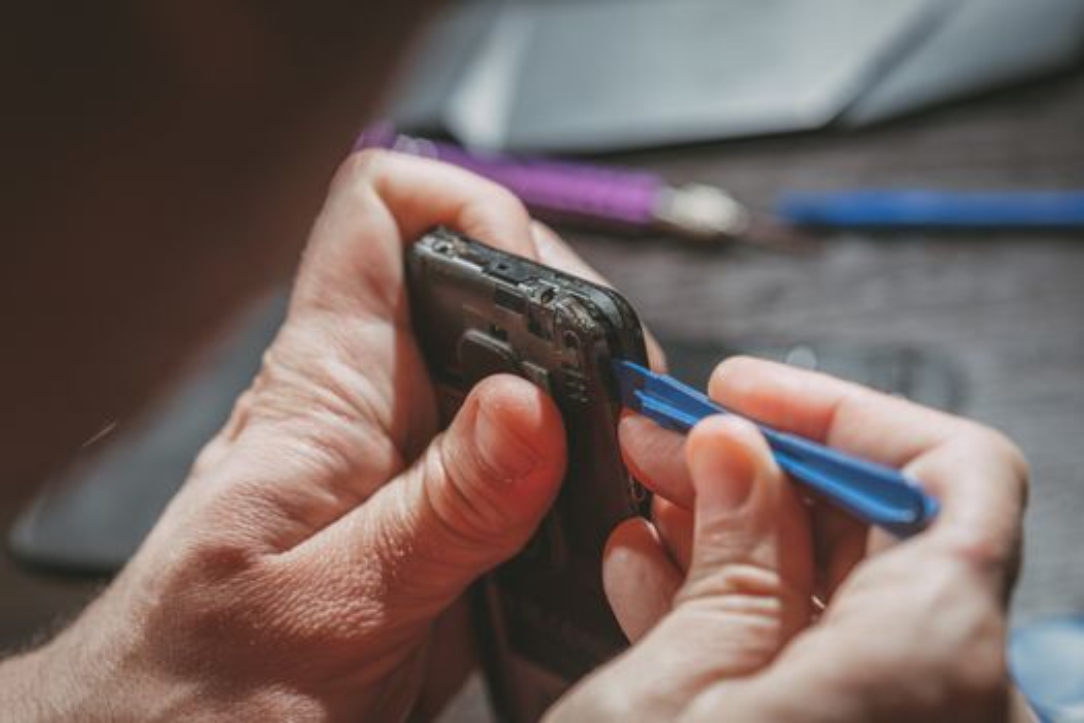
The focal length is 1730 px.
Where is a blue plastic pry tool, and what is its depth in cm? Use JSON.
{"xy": [791, 455], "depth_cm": 31.7}
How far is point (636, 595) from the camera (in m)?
0.359
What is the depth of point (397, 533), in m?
0.382
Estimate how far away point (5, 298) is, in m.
0.278
